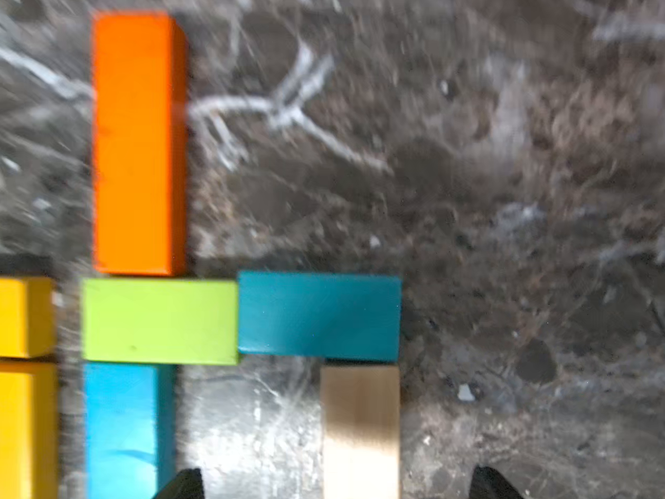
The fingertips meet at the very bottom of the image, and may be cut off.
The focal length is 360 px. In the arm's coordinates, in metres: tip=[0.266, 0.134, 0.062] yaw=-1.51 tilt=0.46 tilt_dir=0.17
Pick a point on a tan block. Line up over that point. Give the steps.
Tan block: at (358, 451)
Spot straight below the gripper: (338, 424)
Gap right in the picture ≈ 0.007 m
Gap up in the picture ≈ -0.009 m
Picture right, in the arm's axes = (cos(yaw), sin(yaw)) = (cos(-1.51), sin(-1.51)) = (0.061, -0.998)
Picture up, in the arm's axes = (-sin(yaw), cos(yaw)) = (0.998, 0.061)
Move = gap right × picture right + gap up × picture up = 0.007 × (0.061, -0.998) + (-0.009) × (0.998, 0.061) = (-0.009, -0.008) m
New position = tip + move = (0.266, 0.134) + (-0.009, -0.008) = (0.257, 0.126) m
Distance to move = √((-0.009)² + (-0.008)²) = 0.012 m
Lined up already (within 0.02 m)? 0.012 < 0.02, so yes
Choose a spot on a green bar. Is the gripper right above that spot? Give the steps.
Green bar: at (159, 321)
Spot straight below the gripper: (338, 424)
Gap right in the picture ≈ -0.069 m
Gap up in the picture ≈ 0.036 m
Picture right, in the arm's axes = (cos(yaw), sin(yaw)) = (cos(-1.51), sin(-1.51)) = (0.061, -0.998)
Picture up, in the arm's axes = (-sin(yaw), cos(yaw)) = (0.998, 0.061)
Move = gap right × picture right + gap up × picture up = -0.069 × (0.061, -0.998) + 0.036 × (0.998, 0.061) = (0.032, 0.071) m
New position = tip + move = (0.266, 0.134) + (0.032, 0.071) = (0.298, 0.205) m
Distance to move = √(0.032² + 0.071²) = 0.078 m
Lined up (within 0.02 m)? 0.078 ≥ 0.02, so no
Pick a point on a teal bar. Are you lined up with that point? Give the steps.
Teal bar: at (317, 314)
Spot straight below the gripper: (338, 424)
Gap right in the picture ≈ -0.009 m
Gap up in the picture ≈ 0.040 m
Picture right, in the arm's axes = (cos(yaw), sin(yaw)) = (cos(-1.51), sin(-1.51)) = (0.061, -0.998)
Picture up, in the arm's axes = (-sin(yaw), cos(yaw)) = (0.998, 0.061)
Move = gap right × picture right + gap up × picture up = -0.009 × (0.061, -0.998) + 0.040 × (0.998, 0.061) = (0.039, 0.011) m
New position = tip + move = (0.266, 0.134) + (0.039, 0.011) = (0.305, 0.145) m
Distance to move = √(0.039² + 0.011²) = 0.041 m
Lined up (within 0.02 m)? 0.041 ≥ 0.02, so no
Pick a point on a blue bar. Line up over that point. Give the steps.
Blue bar: at (126, 451)
Spot straight below the gripper: (338, 424)
Gap right in the picture ≈ -0.083 m
Gap up in the picture ≈ -0.012 m
Picture right, in the arm's axes = (cos(yaw), sin(yaw)) = (cos(-1.51), sin(-1.51)) = (0.061, -0.998)
Picture up, in the arm's axes = (-sin(yaw), cos(yaw)) = (0.998, 0.061)
Move = gap right × picture right + gap up × picture up = -0.083 × (0.061, -0.998) + (-0.012) × (0.998, 0.061) = (-0.017, 0.082) m
New position = tip + move = (0.266, 0.134) + (-0.017, 0.082) = (0.249, 0.216) m
Distance to move = √((-0.017)² + 0.082²) = 0.084 m
Lined up already (within 0.02 m)? 0.084 ≥ 0.02, so no
